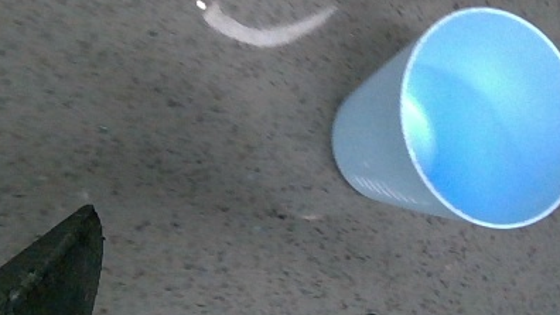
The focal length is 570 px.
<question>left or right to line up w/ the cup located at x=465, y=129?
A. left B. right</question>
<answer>B. right</answer>
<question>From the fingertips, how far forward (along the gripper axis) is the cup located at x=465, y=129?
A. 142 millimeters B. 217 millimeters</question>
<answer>A. 142 millimeters</answer>
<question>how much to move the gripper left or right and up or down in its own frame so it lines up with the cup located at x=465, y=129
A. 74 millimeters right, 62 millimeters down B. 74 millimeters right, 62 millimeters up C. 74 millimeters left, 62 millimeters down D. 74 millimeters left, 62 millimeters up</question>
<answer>A. 74 millimeters right, 62 millimeters down</answer>
